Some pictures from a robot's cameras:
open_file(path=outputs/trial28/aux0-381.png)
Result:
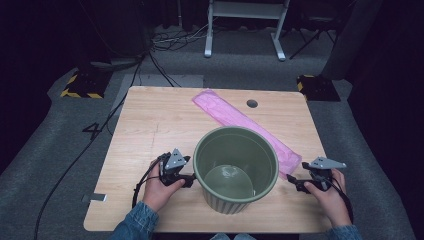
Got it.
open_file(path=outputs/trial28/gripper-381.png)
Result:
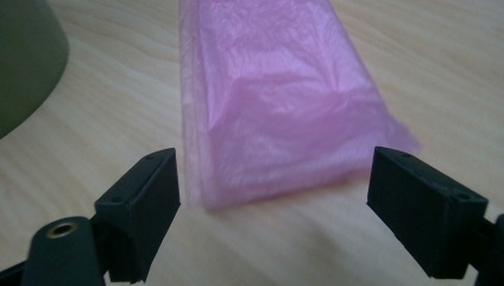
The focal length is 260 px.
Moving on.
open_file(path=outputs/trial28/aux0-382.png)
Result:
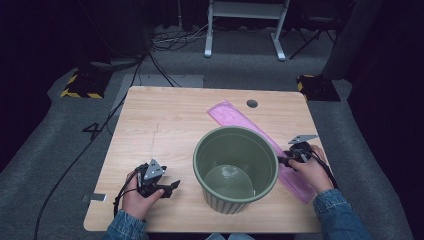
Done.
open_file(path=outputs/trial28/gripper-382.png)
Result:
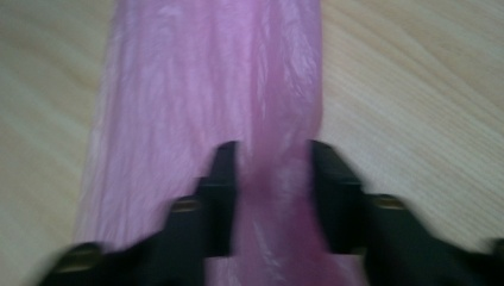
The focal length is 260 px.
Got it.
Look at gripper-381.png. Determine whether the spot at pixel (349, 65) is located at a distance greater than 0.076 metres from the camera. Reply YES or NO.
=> YES.
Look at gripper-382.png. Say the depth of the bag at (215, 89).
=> The depth of the bag at (215, 89) is 0.125 metres.
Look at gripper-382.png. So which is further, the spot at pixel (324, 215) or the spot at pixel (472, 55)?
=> Of the spot at pixel (324, 215) and the spot at pixel (472, 55), the more remote from the camera is the spot at pixel (472, 55).
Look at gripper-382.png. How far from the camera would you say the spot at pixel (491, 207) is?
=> The scene depth at the spot at pixel (491, 207) is 0.109 metres.
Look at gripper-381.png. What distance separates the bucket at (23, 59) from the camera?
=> The estimated depth of the bucket at (23, 59) from the camera is 0.136 metres.
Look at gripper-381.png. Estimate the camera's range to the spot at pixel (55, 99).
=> The estimated depth of the spot at pixel (55, 99) from the camera is 0.157 metres.
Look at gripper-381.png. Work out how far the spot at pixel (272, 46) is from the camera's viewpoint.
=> In camera coordinates, the spot at pixel (272, 46) has a depth of 0.186 metres.
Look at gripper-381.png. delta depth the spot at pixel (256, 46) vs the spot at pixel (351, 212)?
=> The depth gap between the spot at pixel (351, 212) and the farther spot at pixel (256, 46) is 0.059 metres.
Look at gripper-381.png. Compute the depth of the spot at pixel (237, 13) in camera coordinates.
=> In camera coordinates, the spot at pixel (237, 13) has a depth of 0.206 metres.
